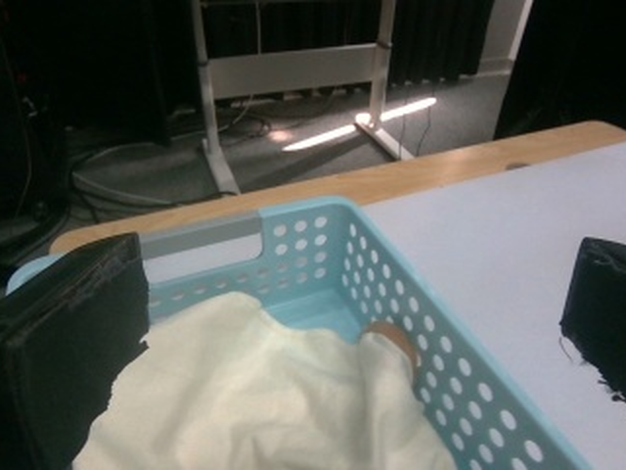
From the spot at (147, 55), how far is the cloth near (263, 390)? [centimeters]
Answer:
about 147.8 cm
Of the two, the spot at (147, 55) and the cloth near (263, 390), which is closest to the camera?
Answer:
the cloth near (263, 390)
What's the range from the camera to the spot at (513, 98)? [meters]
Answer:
about 1.508 m
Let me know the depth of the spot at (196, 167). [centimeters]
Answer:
about 174.0 cm
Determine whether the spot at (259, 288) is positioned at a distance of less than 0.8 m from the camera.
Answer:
yep
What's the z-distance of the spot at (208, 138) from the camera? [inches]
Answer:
about 68.0 in
